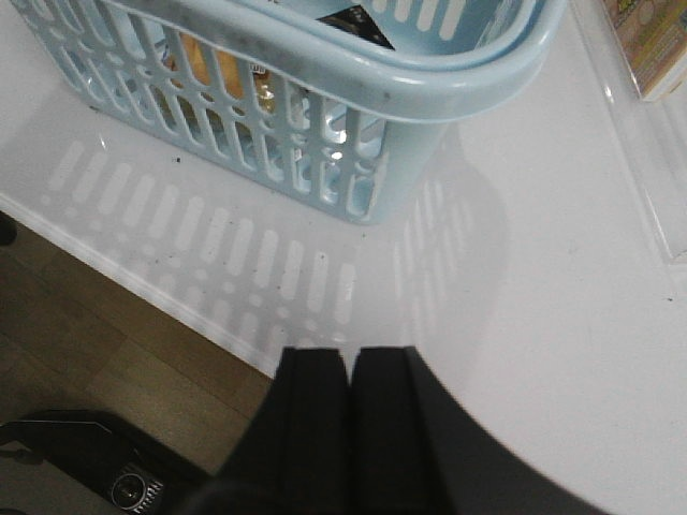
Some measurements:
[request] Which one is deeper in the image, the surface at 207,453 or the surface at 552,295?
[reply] The farther one is the surface at 207,453.
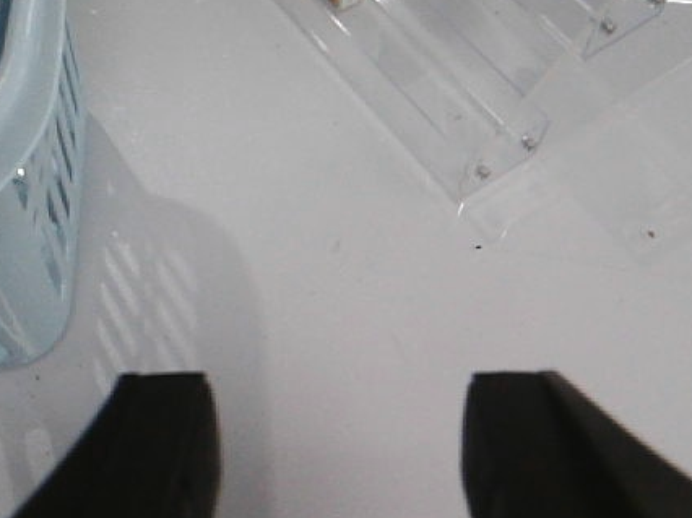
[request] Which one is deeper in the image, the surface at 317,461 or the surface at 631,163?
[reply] The farther one is the surface at 631,163.
